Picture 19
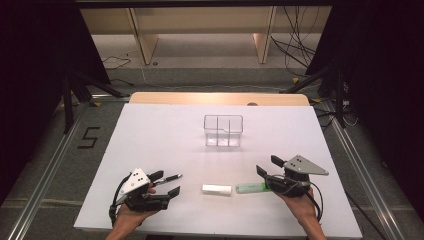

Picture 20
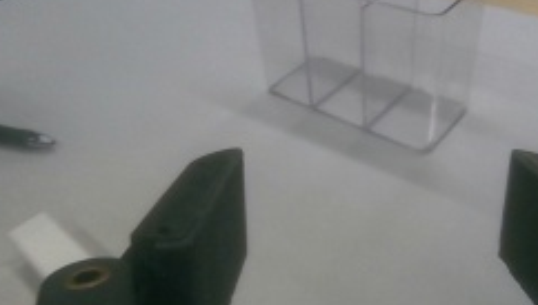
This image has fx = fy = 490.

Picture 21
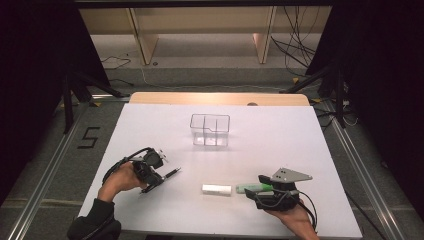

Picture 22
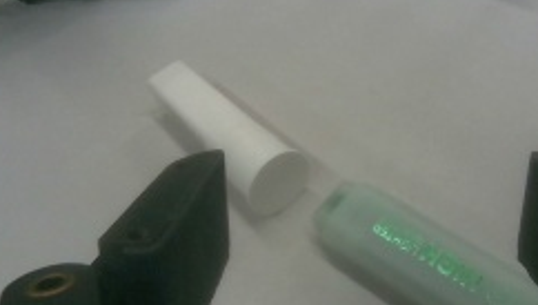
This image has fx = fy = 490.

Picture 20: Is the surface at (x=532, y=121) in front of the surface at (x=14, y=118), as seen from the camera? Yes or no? Yes
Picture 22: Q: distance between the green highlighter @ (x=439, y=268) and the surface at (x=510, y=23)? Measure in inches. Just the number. 5.5
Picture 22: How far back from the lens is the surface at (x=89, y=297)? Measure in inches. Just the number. 2.5
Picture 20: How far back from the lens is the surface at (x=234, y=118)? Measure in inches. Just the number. 12.7
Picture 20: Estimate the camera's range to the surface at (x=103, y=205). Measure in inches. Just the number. 11.0
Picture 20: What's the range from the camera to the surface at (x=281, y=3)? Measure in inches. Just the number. 11.1
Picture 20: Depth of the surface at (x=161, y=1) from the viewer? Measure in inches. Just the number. 19.1
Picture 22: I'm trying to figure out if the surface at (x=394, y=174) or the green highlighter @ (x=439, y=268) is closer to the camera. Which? green highlighter @ (x=439, y=268)
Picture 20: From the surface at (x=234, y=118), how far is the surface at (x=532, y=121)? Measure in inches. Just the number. 7.5
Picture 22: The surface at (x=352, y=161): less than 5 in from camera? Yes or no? No
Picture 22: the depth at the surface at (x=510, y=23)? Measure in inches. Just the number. 8.5
